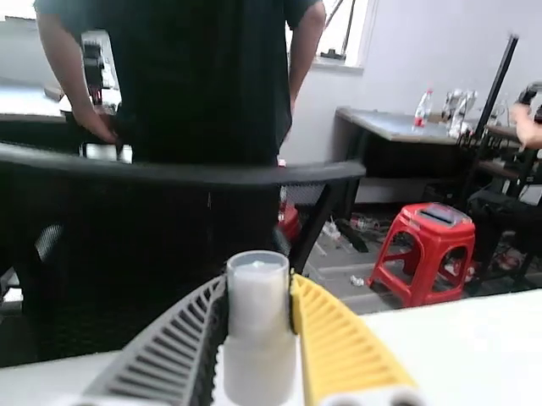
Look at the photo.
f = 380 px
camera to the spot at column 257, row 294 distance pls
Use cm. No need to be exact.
12

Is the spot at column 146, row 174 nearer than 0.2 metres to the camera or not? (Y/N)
N

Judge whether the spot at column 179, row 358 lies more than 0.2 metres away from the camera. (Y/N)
N

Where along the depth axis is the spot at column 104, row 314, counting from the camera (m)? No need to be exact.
0.59

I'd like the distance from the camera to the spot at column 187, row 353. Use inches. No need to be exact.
3

